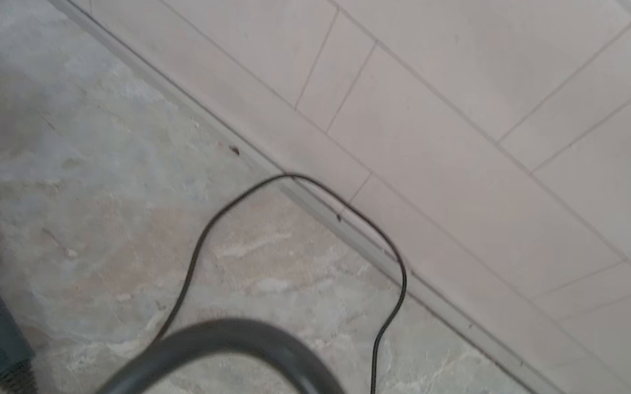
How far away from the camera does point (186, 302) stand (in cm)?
42.7

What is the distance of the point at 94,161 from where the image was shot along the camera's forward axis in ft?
1.509

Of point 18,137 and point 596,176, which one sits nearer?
point 596,176

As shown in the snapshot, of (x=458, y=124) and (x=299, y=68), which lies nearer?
(x=458, y=124)

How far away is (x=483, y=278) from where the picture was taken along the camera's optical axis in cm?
47.0

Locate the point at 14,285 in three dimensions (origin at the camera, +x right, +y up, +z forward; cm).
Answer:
(-23.6, -6.8, 39.9)

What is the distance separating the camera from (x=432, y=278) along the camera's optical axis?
0.515 meters

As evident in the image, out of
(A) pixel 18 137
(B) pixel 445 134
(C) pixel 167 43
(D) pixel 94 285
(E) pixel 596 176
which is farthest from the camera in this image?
(C) pixel 167 43

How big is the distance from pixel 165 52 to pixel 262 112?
0.381 ft

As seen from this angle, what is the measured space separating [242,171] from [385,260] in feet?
0.597

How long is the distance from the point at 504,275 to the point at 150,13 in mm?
434

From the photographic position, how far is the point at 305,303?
459mm

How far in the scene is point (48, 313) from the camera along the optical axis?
396 millimetres

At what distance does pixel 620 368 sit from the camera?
44.6cm

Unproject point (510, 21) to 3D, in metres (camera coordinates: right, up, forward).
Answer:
(0.130, 0.107, 0.287)

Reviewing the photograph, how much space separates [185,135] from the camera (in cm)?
49.7

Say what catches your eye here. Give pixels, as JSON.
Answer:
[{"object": "cord", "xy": [285, 350]}]

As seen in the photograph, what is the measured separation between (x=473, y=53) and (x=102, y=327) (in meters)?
0.359
